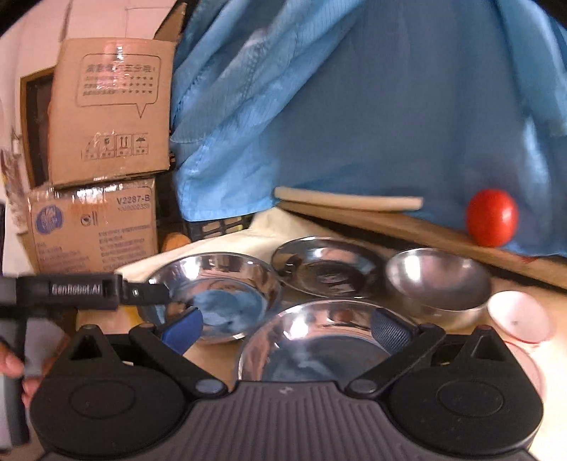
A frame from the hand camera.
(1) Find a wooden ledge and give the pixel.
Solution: (408, 227)
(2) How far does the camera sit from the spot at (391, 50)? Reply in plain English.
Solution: The depth is 28.8 cm.
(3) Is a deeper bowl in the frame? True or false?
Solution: True.
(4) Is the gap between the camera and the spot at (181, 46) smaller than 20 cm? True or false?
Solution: False.
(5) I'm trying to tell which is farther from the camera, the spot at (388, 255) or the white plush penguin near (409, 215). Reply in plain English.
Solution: I can't find the white plush penguin in this picture.
